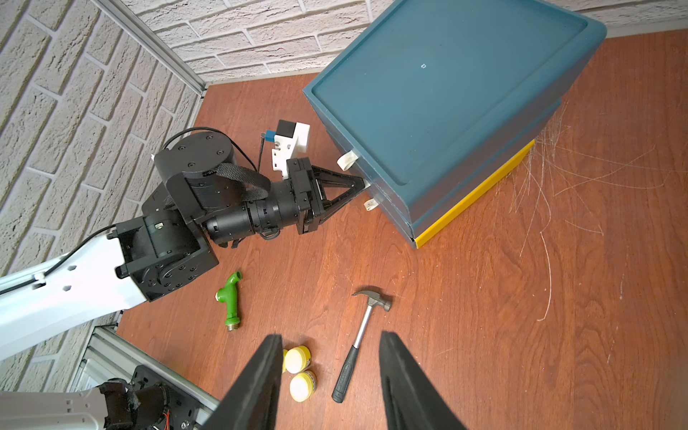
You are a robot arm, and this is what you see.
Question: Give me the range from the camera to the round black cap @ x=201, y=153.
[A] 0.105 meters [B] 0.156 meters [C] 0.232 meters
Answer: C

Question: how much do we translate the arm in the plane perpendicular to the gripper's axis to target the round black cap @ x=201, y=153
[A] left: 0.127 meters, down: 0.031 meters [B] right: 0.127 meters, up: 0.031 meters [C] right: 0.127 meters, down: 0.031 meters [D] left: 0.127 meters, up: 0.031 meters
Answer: D

